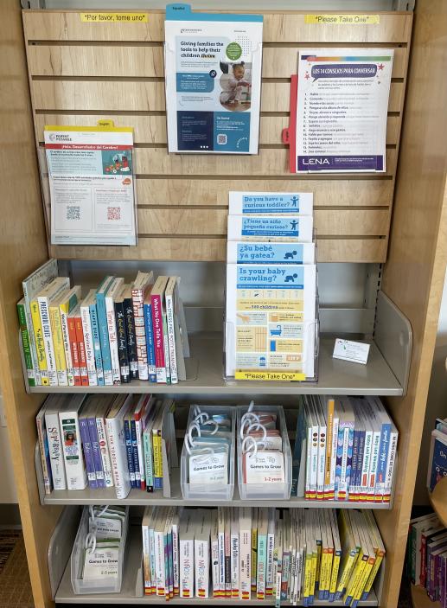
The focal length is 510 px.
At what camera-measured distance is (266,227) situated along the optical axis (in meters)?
1.53

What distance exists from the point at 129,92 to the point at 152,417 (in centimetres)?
101

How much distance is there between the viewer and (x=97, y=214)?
159 centimetres

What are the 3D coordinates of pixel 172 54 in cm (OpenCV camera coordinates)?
(-15, -72, 145)

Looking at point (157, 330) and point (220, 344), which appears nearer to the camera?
point (157, 330)

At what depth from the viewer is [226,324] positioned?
1.46 metres

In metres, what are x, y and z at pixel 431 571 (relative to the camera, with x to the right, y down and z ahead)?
(0.72, 0.92, 1.75)

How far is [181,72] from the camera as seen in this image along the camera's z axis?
1.47 metres

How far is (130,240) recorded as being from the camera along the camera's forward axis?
1.62 m

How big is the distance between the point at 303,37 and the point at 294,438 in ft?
4.42

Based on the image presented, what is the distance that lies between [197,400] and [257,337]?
1.94 feet

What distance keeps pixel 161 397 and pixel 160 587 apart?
0.62 meters

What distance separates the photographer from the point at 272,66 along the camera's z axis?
1.49m

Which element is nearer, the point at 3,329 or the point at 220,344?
the point at 3,329

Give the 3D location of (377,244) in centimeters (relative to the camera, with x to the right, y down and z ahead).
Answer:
(50, -19, 164)

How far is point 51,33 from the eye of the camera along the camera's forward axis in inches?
57.4

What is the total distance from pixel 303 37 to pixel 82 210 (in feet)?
2.74

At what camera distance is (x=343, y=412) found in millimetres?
1563

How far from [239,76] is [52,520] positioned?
1.53 meters

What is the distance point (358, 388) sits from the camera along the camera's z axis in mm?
1459
